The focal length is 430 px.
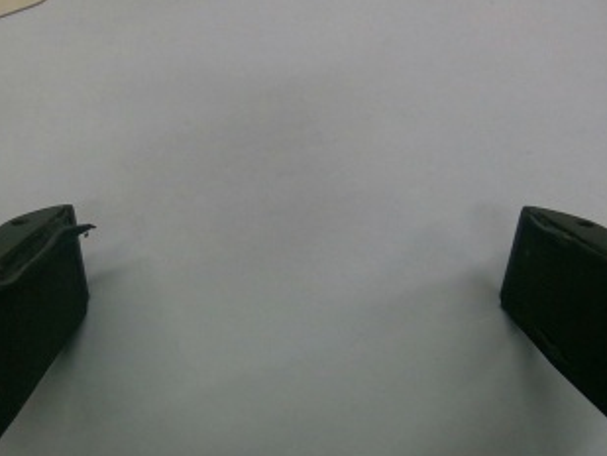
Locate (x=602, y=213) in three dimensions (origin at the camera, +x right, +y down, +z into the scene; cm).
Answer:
(7.5, -0.4, 11.4)

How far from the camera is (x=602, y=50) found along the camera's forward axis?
13.6 cm

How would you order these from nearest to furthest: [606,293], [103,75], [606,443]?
[606,293] < [606,443] < [103,75]

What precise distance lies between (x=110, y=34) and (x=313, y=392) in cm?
11.6

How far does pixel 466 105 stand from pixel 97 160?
0.10 m

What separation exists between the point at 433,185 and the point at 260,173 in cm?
4.5

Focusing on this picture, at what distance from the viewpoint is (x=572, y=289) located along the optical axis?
0.07 metres

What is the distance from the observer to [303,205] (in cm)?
10.7

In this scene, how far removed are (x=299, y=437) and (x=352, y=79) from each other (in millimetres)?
94

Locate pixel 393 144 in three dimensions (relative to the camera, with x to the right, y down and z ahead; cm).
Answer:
(2.4, -2.2, 11.7)

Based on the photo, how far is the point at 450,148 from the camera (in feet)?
0.39

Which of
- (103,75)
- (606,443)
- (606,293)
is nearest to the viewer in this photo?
(606,293)

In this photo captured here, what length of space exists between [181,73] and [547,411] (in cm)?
12.3

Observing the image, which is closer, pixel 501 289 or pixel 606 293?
pixel 606 293

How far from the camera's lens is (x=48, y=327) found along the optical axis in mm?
71

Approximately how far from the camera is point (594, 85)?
130 millimetres

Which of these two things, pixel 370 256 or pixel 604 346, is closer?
pixel 604 346

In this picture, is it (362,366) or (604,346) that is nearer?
(604,346)

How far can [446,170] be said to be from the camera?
0.377ft

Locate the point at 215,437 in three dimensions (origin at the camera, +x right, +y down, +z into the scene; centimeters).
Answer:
(-1.8, 4.3, 8.6)

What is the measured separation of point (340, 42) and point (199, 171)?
0.06 m

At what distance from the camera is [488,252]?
10.7 centimetres

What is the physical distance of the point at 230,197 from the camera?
10.6cm
